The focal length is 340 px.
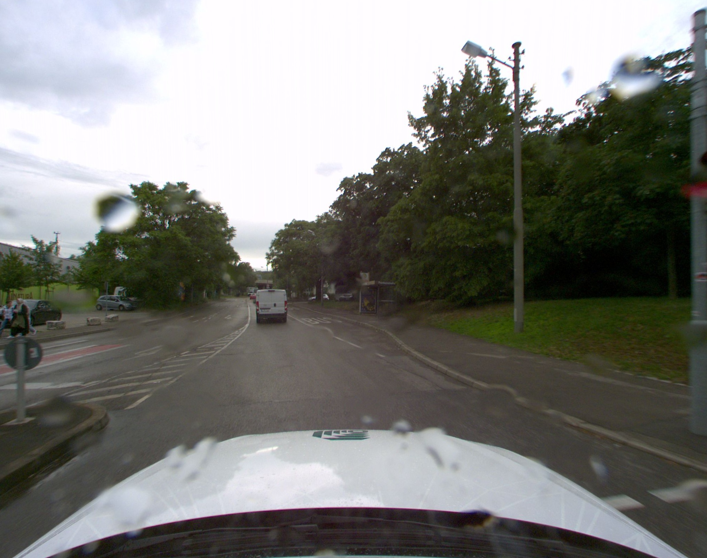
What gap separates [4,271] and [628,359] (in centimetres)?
4289

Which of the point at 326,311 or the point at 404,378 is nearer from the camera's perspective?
the point at 404,378

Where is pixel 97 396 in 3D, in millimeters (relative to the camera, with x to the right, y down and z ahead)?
(-4511, 2031, 5617)

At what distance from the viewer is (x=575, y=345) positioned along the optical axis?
347 inches

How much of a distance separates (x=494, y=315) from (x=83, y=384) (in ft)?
47.6

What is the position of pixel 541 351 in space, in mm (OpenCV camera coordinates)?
(4767, 1846, 8819)

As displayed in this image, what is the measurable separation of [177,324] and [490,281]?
1898 cm

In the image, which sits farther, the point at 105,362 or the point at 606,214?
the point at 606,214

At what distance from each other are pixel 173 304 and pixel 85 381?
31429mm

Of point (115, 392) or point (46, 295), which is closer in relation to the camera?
point (115, 392)

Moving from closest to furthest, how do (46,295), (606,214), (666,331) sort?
(666,331)
(606,214)
(46,295)

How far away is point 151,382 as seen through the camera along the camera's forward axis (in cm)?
656

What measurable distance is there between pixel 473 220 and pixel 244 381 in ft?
48.1

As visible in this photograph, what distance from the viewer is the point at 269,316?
21313mm

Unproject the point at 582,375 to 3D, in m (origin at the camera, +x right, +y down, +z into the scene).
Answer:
(4.04, 1.70, 6.15)

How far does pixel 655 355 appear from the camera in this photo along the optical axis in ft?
22.9

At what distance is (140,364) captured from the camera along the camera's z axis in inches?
342

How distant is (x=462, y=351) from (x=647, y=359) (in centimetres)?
375

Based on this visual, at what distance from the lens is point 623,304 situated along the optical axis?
11364 mm

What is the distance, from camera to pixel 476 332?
13.3m

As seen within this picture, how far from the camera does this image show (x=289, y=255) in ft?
161

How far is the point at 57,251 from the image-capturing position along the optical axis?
36855 millimetres

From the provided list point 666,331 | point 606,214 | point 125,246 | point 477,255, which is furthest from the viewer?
point 125,246
